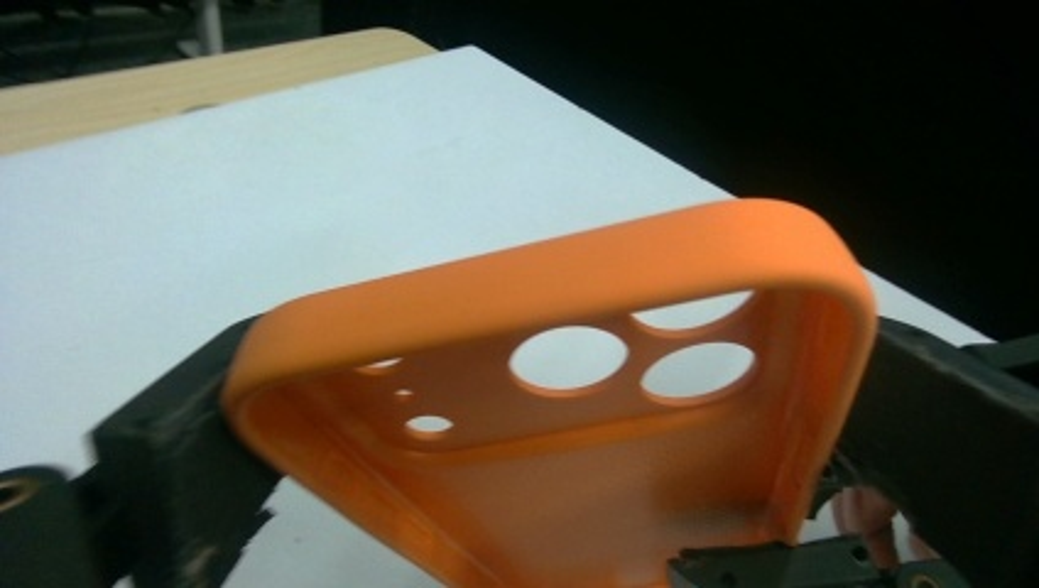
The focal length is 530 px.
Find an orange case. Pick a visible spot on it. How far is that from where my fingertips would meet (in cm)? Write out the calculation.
Where the fingertips would meet: pixel (565, 329), depth ≈ 11.4 cm
Orange case: pixel (579, 478), depth ≈ 11.0 cm
Ahead = object depth − fingertip depth = 11.0 − 11.4 = -0.4 cm
Right of the fingertips ≈ 0.3 cm
Down from the fingertips ≈ 3.1 cm
Straight-line distance = √(ahead² + right² + down²) = √((-0.4)² + 0.3² + 3.1²) = 3.1 cm
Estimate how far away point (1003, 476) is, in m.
0.061
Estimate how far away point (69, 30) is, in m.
1.497
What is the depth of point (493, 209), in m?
0.333
